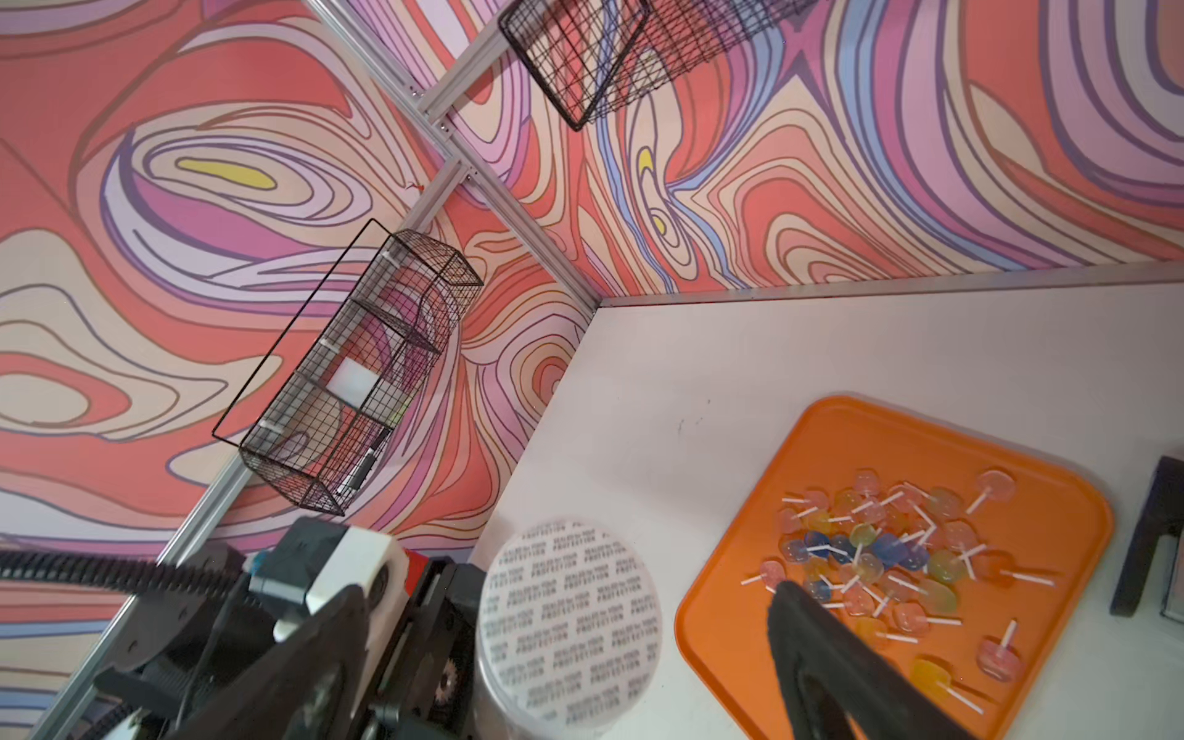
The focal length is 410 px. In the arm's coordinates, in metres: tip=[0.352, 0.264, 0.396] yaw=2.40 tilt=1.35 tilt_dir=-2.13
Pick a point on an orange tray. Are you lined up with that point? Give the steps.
Orange tray: pixel (1054, 525)
Going straight down, the gripper lands at: (645, 643)
Offset right in the picture ~ 0.173 m
Offset up in the picture ~ 0.122 m
Picture right, in the arm's axes = (cos(yaw), sin(yaw)) = (cos(2.40), sin(2.40)) = (-0.737, 0.675)
Picture up, in the arm's axes = (-sin(yaw), cos(yaw)) = (-0.675, -0.737)
Move = offset right * picture right + offset up * picture up = 0.173 * (-0.737, 0.675) + 0.122 * (-0.675, -0.737) = (-0.210, 0.027) m
Goal = tip + move = (0.352, 0.264) + (-0.210, 0.027) = (0.142, 0.291) m
Length of the move = sqrt((-0.210)**2 + 0.027**2) = 0.212 m
Lined up (within 0.02 m)? 0.212 >= 0.02, so no
